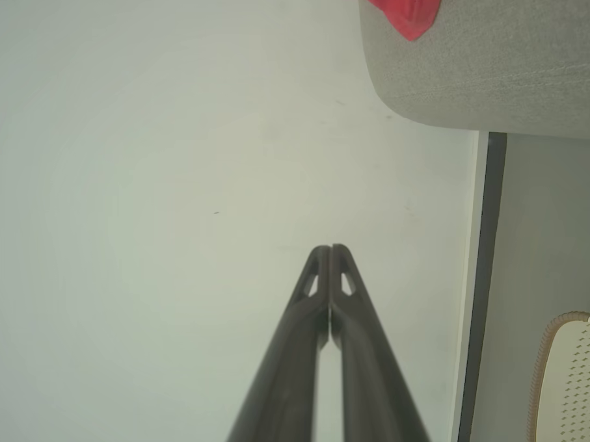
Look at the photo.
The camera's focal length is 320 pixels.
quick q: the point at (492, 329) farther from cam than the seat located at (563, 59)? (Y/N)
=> Y
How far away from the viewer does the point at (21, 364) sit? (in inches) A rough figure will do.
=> 25
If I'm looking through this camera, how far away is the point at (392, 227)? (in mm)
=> 630
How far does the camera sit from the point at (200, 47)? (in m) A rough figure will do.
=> 0.54
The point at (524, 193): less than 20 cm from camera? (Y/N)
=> N
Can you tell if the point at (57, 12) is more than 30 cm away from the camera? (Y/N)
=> Y
